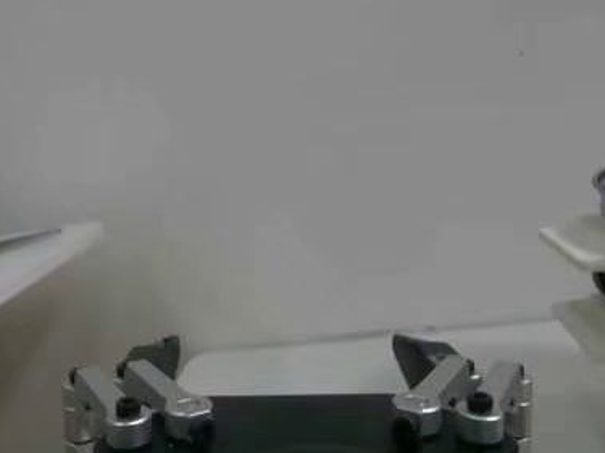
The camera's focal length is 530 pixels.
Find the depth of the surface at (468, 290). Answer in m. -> 0.688 meters.
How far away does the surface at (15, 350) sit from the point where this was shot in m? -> 0.749 meters.
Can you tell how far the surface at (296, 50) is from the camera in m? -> 0.639 meters.
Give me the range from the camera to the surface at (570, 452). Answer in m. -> 0.445 meters.
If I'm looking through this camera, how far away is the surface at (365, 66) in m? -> 0.638 meters.
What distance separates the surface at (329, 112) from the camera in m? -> 0.651 meters.
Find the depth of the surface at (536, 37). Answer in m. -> 0.619 meters.
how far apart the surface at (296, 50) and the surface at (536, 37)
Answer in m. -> 0.274 meters.
